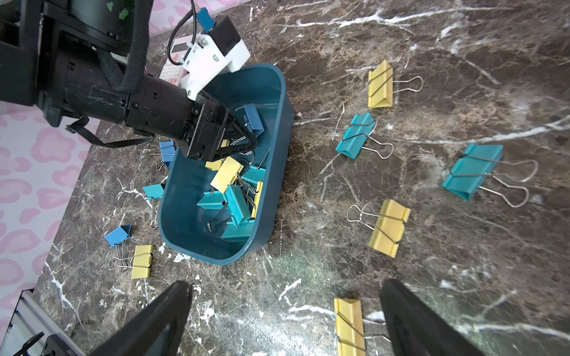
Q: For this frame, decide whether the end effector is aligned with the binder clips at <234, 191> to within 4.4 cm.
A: no
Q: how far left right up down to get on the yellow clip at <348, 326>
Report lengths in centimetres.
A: Just 6.4 cm to the right and 12.4 cm down.
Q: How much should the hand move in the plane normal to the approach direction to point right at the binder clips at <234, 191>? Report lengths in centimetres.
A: Aligning the claw with the binder clips at <234, 191> in gripper coordinates takes 6.9 cm to the left and 5.3 cm down.
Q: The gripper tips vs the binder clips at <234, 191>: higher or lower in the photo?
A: The gripper tips are lower in the photo.
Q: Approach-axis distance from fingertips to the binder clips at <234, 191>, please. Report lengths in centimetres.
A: About 18.1 cm.
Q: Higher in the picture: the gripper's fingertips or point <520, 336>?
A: The gripper's fingertips are higher in the picture.
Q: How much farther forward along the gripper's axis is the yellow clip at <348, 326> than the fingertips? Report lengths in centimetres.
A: About 5.4 cm, forward only.
